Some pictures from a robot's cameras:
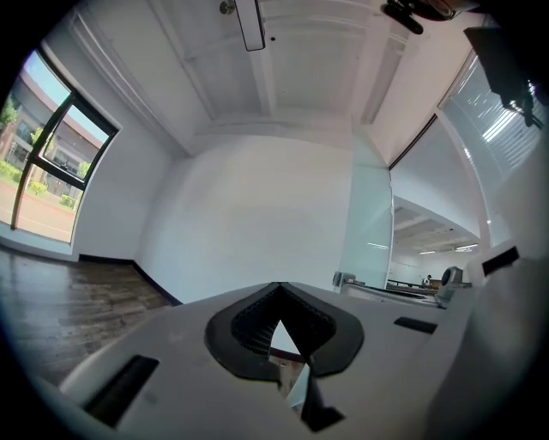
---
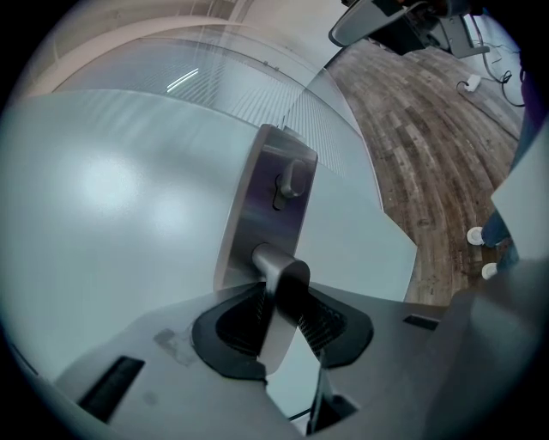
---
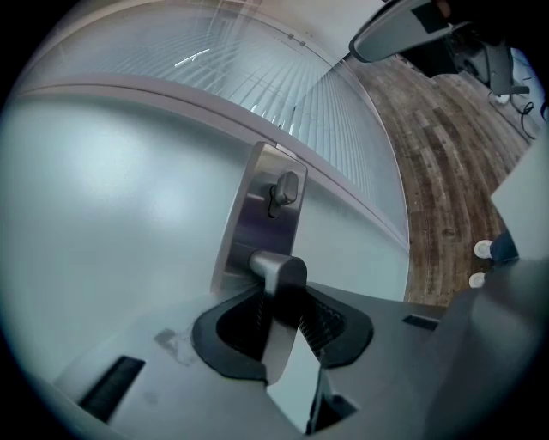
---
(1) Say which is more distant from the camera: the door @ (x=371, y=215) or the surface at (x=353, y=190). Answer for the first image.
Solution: the door @ (x=371, y=215)
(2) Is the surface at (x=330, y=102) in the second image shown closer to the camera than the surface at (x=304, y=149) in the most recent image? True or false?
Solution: false
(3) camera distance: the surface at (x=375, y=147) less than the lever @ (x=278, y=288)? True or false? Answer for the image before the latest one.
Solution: false
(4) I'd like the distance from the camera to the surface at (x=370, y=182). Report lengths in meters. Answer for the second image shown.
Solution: 0.82m
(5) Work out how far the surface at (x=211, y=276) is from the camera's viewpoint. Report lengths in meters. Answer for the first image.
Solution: 1.23m
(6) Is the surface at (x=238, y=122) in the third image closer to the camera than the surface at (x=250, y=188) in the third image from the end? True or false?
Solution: true
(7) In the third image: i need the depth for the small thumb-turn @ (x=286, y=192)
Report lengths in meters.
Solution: 0.11m
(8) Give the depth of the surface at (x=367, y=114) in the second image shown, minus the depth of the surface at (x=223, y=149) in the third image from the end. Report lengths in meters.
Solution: -0.57m
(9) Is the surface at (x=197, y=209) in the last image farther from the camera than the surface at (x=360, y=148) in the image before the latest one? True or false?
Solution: false
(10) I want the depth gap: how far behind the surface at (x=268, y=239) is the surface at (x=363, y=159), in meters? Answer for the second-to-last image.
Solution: 0.78m
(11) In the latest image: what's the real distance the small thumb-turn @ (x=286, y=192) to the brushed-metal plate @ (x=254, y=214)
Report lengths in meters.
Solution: 0.03m
